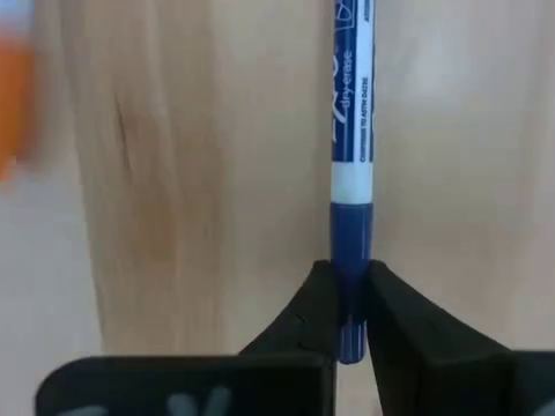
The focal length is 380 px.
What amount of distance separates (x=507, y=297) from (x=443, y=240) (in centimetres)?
3.2

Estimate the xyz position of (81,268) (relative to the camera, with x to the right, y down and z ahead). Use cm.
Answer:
(-5.8, 1.8, 11.7)

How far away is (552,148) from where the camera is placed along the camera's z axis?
10.6 centimetres

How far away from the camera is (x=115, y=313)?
0.396ft

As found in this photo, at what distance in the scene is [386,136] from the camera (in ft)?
0.35

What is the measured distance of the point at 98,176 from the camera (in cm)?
11.0

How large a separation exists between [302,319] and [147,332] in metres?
0.07

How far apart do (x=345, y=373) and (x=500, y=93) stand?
0.10 meters

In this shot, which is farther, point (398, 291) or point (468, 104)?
point (468, 104)

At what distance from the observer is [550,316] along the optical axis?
120mm

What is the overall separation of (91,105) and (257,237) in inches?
2.26

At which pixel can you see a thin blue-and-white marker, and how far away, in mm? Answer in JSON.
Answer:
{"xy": [353, 127], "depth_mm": 90}

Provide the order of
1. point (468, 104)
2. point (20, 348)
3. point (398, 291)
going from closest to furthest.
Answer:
point (398, 291) < point (468, 104) < point (20, 348)

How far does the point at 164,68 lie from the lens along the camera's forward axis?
10.3 cm

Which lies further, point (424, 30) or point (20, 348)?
point (20, 348)

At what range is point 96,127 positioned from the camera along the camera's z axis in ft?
0.35

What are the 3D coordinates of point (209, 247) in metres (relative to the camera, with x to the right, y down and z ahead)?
(-0.020, 0.012, 0.115)

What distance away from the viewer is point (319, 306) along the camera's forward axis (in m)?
0.08
